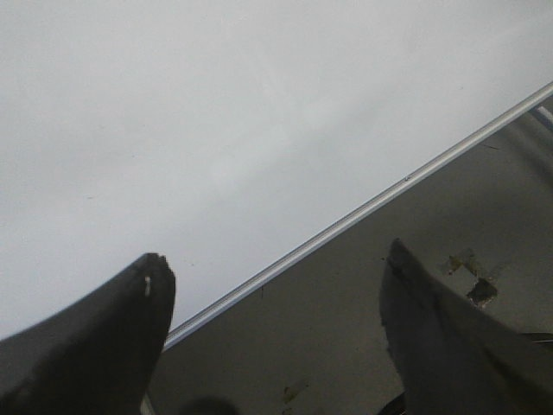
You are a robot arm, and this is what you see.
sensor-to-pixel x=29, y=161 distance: 312 mm
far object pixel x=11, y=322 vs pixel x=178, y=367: pixel x=178, y=367
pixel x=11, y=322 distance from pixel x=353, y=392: 842 mm
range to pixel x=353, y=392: 1005 mm
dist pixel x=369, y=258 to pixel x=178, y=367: 565 mm
